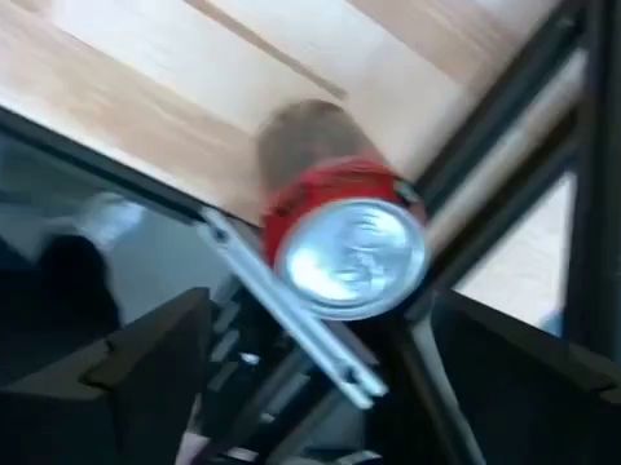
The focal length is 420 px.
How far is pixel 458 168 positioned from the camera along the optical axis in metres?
0.28

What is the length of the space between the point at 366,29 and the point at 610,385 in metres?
0.23

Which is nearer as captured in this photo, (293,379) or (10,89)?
(10,89)

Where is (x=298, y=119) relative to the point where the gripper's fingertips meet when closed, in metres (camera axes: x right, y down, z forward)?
(-0.012, -0.089, 0.150)

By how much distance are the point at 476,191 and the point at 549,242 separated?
8.9cm

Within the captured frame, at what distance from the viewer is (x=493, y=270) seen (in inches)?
13.60

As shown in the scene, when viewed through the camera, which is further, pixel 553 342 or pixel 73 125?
pixel 73 125

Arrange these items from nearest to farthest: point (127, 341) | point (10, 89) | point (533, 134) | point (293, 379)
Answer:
point (127, 341) → point (10, 89) → point (533, 134) → point (293, 379)

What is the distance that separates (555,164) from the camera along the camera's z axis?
0.29 m

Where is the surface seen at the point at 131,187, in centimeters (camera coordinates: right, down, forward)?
(-12.3, -3.1, 28.1)

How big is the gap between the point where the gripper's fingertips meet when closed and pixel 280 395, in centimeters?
29.0

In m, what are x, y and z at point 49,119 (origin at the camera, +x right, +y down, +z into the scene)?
(-0.164, -0.071, 0.253)

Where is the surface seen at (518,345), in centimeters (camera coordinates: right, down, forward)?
(3.7, 2.0, 7.7)

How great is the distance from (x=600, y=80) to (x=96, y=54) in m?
0.27

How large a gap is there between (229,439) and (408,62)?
351 millimetres

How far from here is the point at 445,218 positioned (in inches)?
12.05

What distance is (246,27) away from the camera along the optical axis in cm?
24.1

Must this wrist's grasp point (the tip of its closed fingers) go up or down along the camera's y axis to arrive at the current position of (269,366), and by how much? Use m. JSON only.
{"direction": "down", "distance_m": 0.096}

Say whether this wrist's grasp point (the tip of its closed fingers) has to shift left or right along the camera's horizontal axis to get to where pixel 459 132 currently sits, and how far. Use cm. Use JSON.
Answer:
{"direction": "right", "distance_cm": 9.3}

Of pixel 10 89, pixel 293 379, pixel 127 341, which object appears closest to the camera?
pixel 127 341

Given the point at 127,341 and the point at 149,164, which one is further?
the point at 149,164

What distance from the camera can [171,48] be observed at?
24.1 cm

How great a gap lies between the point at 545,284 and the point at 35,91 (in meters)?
0.40

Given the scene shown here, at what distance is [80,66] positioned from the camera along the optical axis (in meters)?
0.24

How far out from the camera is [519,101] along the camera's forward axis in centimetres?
26.4

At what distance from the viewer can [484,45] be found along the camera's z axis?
26.1 centimetres

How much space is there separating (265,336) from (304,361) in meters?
0.04
